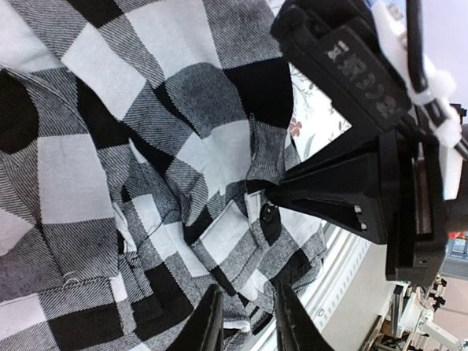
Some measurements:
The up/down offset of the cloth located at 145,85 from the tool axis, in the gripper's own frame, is 6.8 centimetres up.
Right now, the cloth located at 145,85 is 10.0 centimetres from the gripper tips.
